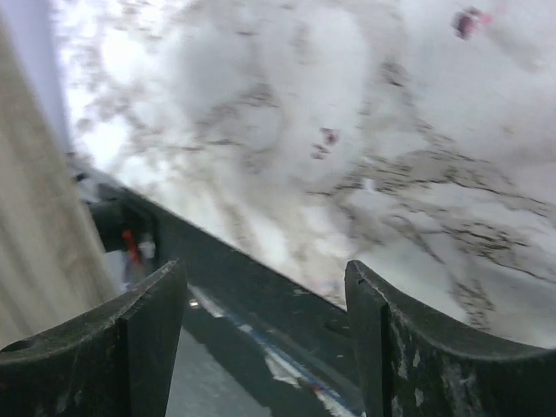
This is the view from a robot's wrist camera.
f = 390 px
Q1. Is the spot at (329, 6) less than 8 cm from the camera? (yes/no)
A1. No.

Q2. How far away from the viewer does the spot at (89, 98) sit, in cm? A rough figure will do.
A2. 53 cm, roughly.

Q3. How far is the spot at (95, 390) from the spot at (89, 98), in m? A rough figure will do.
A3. Around 0.53 m.

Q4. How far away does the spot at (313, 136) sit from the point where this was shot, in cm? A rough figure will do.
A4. Estimated at 21 cm.

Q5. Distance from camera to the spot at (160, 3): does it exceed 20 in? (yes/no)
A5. No.

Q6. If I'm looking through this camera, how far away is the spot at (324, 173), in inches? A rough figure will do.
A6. It's roughly 8 in from the lens.

